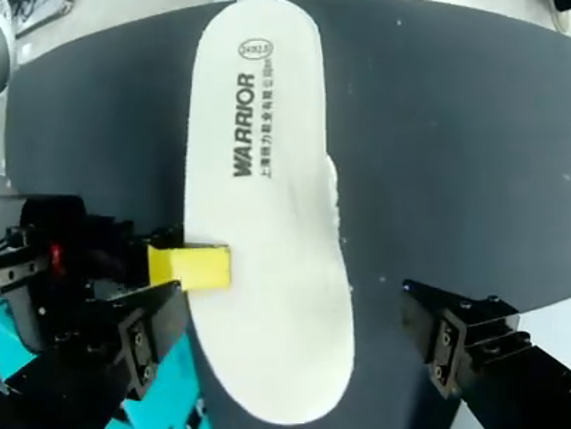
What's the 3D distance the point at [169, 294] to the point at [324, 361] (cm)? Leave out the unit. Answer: 9.7
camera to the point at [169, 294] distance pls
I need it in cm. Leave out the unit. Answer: 9.5
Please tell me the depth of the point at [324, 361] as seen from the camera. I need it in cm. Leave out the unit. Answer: 14.9
